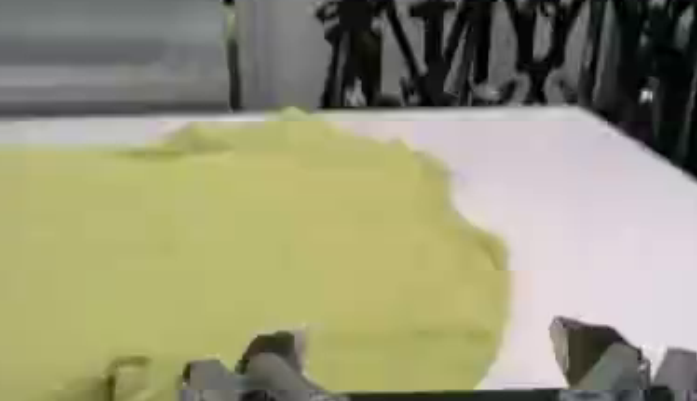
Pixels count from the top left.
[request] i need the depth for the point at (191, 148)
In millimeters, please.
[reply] 545mm
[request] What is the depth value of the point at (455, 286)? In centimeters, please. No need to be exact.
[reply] 35cm
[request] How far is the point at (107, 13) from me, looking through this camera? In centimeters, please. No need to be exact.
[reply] 141cm
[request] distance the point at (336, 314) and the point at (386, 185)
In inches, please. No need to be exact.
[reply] 6in
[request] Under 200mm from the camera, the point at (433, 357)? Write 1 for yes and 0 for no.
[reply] 0
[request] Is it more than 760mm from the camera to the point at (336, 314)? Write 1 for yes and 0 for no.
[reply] 0
